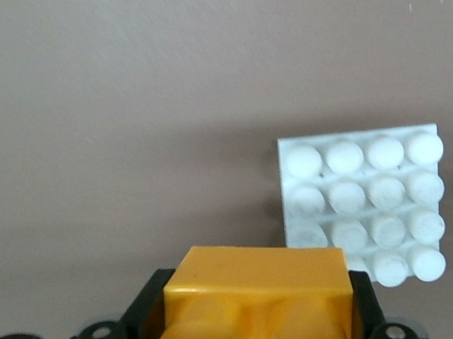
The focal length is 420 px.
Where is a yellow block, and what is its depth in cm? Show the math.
Position in the image: (264, 312)
Edges: (166, 315), (351, 315)
Size in the image = 351 − 166 = 185 px
Actual size ≈ 6.0 cm
Distance = focal length × actual size / size in the image = 420 × 6.0 / 185 = 13.6 cm
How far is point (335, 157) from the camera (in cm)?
31.5
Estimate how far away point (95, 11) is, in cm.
29.8
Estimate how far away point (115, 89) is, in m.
0.307
